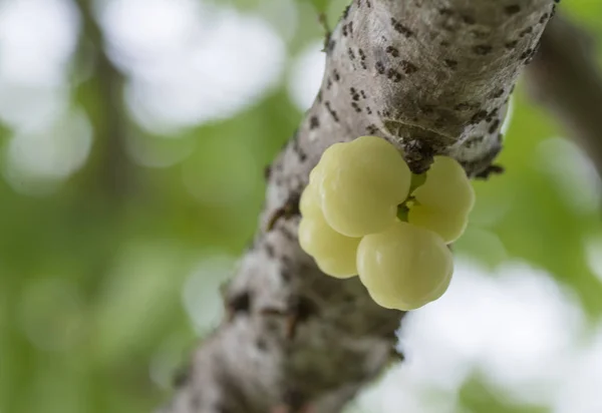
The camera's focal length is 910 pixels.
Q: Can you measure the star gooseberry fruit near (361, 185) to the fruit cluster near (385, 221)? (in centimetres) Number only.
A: 0.9
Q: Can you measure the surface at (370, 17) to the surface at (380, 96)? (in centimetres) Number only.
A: 1.5
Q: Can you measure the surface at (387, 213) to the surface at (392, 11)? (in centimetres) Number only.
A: 3.7
